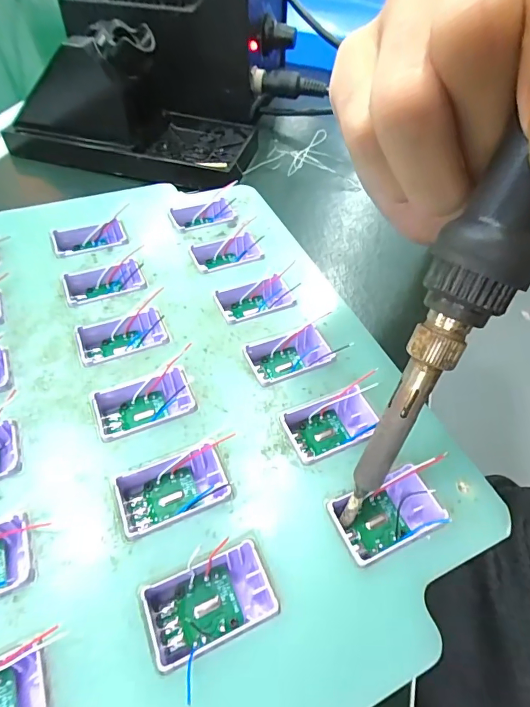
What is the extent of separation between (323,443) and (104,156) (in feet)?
0.793

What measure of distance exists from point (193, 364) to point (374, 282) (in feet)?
0.401

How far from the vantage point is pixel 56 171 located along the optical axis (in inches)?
11.41

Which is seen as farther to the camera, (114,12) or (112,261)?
(114,12)

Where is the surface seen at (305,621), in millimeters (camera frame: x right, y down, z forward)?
(10, 67, 105)

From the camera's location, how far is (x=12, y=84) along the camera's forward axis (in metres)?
1.095

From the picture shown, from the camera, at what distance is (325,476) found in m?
0.129

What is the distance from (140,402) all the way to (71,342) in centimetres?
3.5

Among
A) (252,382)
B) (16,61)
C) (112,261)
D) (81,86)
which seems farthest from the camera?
(16,61)

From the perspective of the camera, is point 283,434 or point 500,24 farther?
point 283,434

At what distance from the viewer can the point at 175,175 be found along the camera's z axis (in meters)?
0.272

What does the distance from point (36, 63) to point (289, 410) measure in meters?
1.306

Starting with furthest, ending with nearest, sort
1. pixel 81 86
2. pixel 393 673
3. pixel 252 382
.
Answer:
pixel 81 86 → pixel 252 382 → pixel 393 673

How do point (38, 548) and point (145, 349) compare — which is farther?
point (145, 349)

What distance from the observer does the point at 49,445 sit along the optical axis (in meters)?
0.130

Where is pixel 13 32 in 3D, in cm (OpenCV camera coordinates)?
(-56.8, -72.4, 94.5)

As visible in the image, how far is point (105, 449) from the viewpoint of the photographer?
0.130m

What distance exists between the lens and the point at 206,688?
0.314ft

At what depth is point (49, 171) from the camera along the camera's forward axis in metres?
0.291

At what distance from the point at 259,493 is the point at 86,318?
9.6cm

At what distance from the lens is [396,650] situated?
102 millimetres

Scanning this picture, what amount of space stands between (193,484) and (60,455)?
0.136 ft

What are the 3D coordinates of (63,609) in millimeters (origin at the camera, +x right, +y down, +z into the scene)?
(-50, 63, 104)
